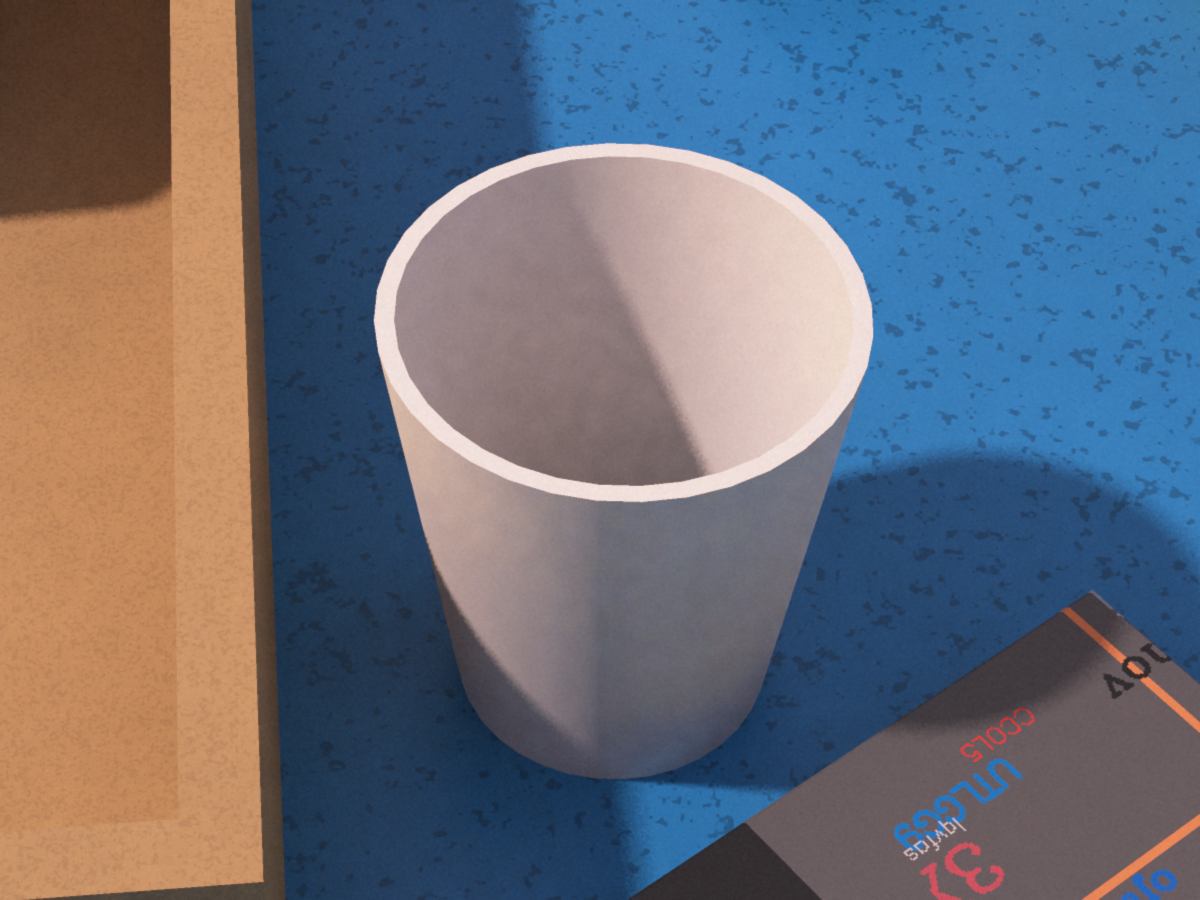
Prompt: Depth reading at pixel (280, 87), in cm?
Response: 61.8

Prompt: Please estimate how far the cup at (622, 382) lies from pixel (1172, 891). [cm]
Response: 12.6

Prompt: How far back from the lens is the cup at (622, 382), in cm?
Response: 51.2

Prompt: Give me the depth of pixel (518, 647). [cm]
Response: 47.6

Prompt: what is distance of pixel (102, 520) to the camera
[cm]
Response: 53.6

